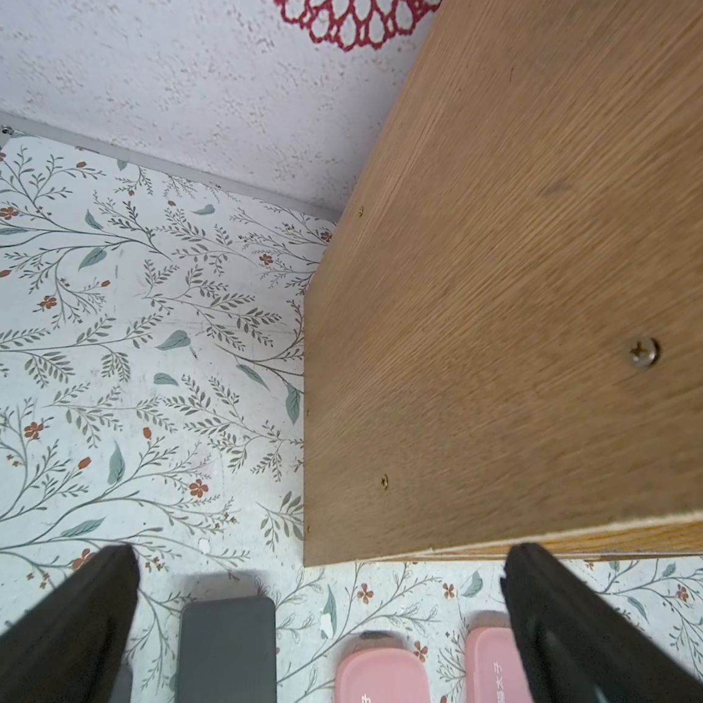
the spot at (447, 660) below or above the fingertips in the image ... below
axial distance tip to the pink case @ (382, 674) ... 0.11 metres
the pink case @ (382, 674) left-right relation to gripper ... right
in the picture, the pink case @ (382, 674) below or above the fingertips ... below
